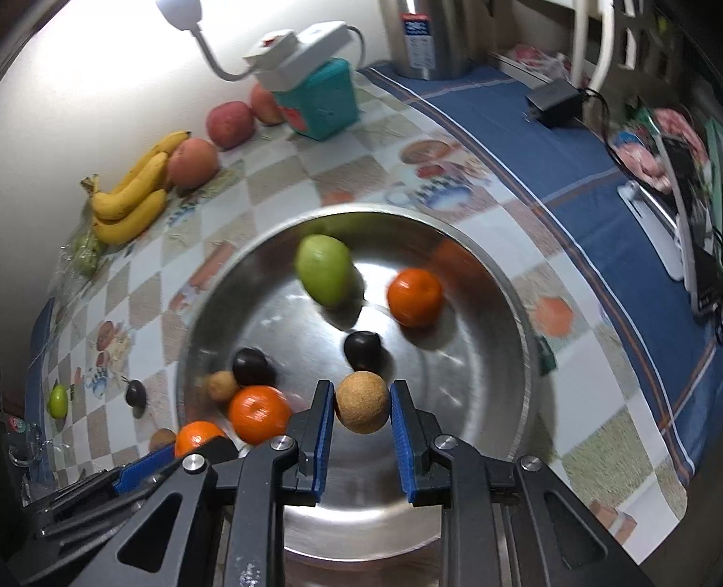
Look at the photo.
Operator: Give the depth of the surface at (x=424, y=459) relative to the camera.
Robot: roughly 0.07 metres
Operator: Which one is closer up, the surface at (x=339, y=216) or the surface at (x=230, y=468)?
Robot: the surface at (x=230, y=468)
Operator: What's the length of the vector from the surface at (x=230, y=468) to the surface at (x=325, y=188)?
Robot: roughly 0.25 metres
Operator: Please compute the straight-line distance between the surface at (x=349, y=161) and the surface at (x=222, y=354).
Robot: roughly 0.22 metres
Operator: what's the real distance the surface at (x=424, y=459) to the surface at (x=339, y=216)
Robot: roughly 0.17 metres
